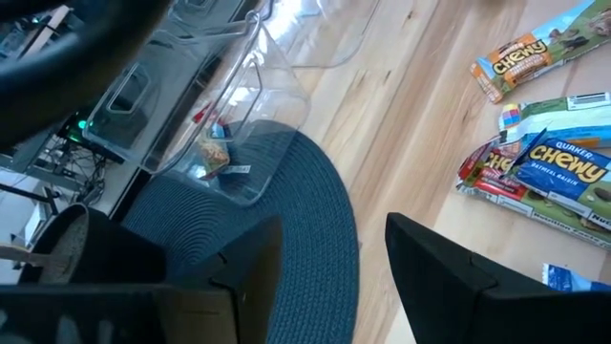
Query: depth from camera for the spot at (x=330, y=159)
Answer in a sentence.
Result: It's 11.7 inches away.
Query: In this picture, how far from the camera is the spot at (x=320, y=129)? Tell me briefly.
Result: Estimated at 12.6 inches.
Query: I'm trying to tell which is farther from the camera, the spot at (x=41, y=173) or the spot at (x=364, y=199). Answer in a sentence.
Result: The spot at (x=41, y=173) is more distant.
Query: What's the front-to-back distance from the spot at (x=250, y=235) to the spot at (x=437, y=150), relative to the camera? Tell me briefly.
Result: Approximately 6.2 inches.
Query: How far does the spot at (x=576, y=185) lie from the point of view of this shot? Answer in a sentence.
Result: It's roughly 6.3 inches from the lens.
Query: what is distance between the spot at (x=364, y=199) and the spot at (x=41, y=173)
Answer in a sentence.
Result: My estimate is 121.1 inches.
